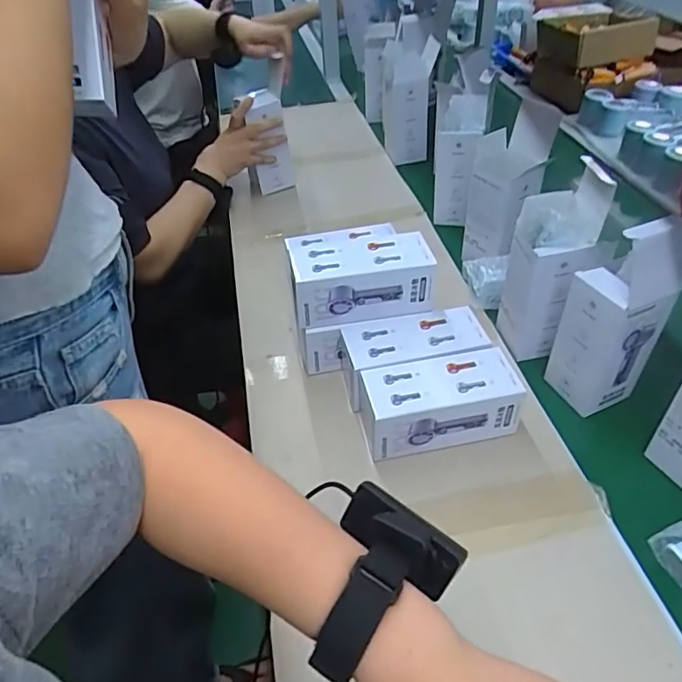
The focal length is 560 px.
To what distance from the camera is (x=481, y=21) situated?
5.260 feet

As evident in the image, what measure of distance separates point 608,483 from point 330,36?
1.340 m

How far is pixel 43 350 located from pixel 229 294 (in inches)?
23.51

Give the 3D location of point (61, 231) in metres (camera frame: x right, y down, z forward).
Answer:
(-0.208, -0.082, 0.414)

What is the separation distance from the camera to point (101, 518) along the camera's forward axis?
24.1 cm

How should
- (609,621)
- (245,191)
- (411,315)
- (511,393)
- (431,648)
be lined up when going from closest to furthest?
(431,648) < (609,621) < (511,393) < (411,315) < (245,191)

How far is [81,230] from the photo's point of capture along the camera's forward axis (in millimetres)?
447

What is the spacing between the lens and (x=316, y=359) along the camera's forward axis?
0.691 m

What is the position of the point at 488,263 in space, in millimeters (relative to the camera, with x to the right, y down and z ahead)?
(210, -111, 793)

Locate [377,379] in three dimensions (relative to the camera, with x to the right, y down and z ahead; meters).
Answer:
(0.040, 0.042, 0.606)

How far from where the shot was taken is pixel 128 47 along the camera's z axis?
58.4 centimetres

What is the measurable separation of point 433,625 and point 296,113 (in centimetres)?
137.0

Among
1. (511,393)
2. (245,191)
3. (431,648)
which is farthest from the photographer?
(245,191)

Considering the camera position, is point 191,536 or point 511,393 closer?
point 191,536

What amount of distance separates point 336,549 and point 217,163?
87.5cm

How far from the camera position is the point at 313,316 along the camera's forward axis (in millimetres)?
650

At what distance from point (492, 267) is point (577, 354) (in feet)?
0.675

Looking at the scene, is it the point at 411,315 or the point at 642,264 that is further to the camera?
the point at 411,315

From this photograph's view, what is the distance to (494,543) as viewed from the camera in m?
0.541

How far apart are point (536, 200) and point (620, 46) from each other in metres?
0.942

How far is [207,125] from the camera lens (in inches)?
70.10

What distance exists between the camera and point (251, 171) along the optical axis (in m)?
1.037
